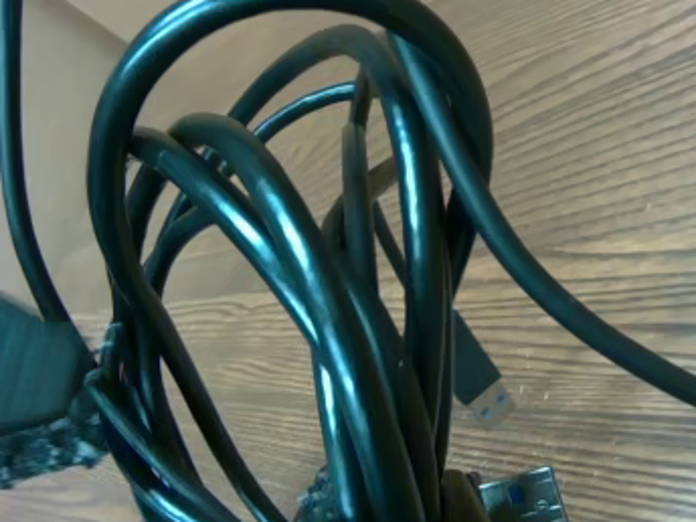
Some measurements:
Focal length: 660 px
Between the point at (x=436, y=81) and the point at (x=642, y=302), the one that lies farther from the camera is the point at (x=642, y=302).
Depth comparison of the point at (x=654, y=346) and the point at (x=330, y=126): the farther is the point at (x=330, y=126).
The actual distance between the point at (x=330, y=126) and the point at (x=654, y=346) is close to 318 millimeters.
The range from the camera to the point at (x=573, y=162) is 299 millimeters.
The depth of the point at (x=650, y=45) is 292 millimeters.
